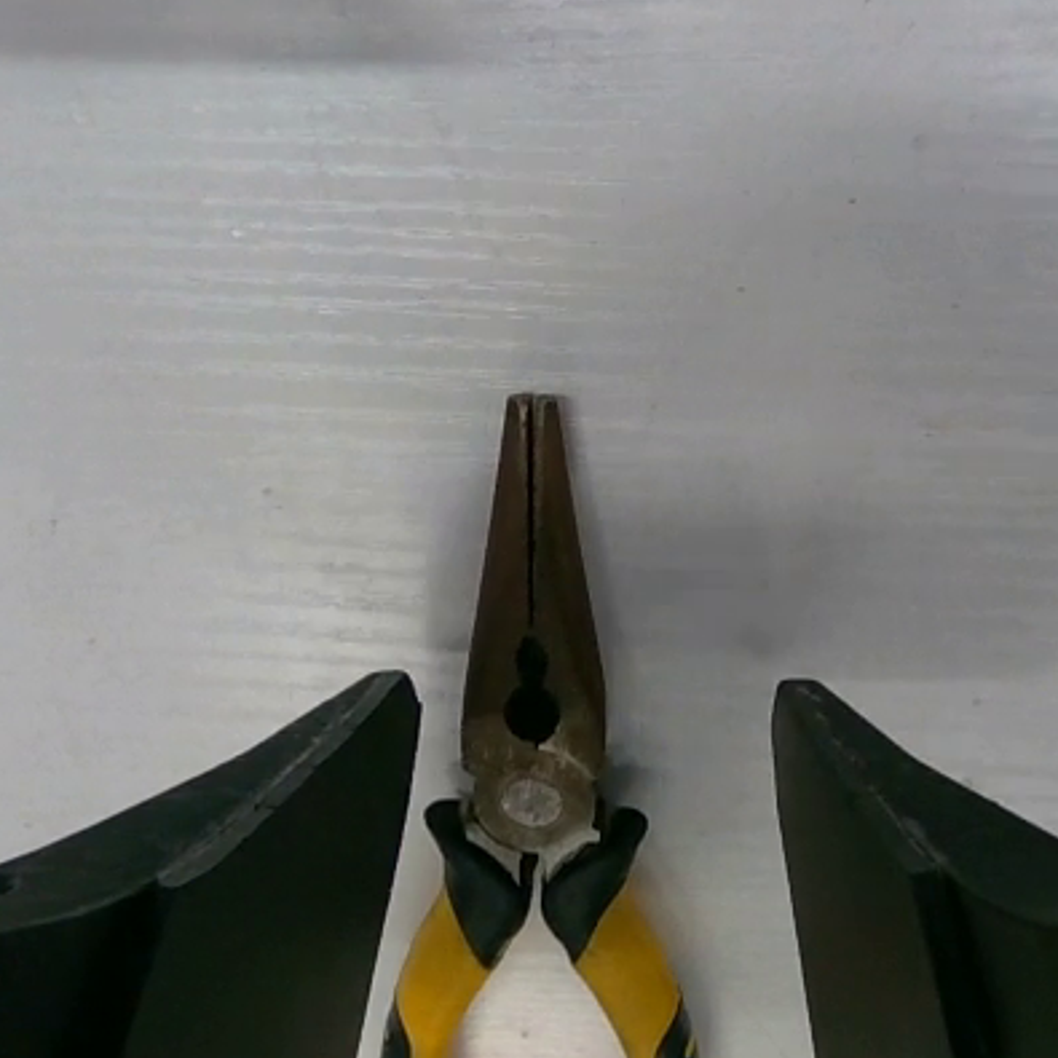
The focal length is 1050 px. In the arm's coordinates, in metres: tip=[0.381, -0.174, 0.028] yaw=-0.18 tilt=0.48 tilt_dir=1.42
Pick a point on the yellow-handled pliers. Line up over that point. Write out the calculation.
Yellow-handled pliers: at (537, 818)
Spot straight below the gripper: (590, 699)
Error right in the picture ≈ -0.008 m
Error up in the picture ≈ -0.019 m
Picture right, in the arm's axes = (cos(yaw), sin(yaw)) = (cos(-0.18), sin(-0.18)) = (0.984, -0.179)
Picture up, in the arm's axes = (-sin(yaw), cos(yaw)) = (0.179, 0.984)
Move = error right × picture right + error up × picture up = -0.008 × (0.984, -0.179) + (-0.019) × (0.179, 0.984) = (-0.011, -0.017) m
Target = tip + move = (0.381, -0.174) + (-0.011, -0.017) = (0.370, -0.191) m
Length of the move = √((-0.011)² + (-0.017)²) = 0.02025 m
Lined up to begin with (within 0.02 m)? 0.02025 ≥ 0.02, so no
